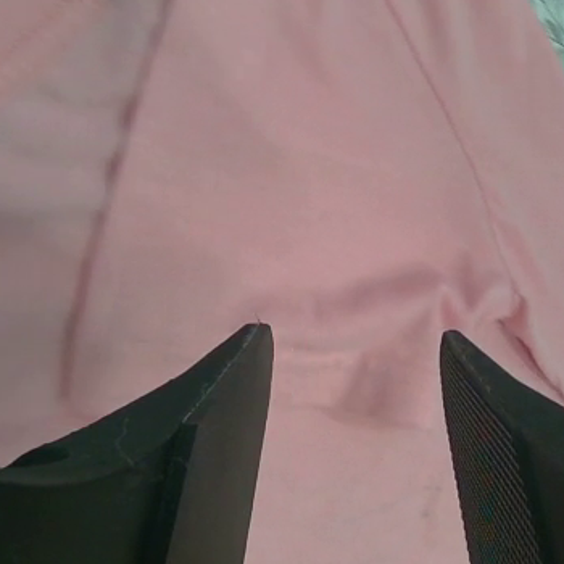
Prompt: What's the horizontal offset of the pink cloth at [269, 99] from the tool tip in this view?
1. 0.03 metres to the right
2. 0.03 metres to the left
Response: 2.

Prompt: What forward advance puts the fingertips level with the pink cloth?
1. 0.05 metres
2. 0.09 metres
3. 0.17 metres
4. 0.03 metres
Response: 2.

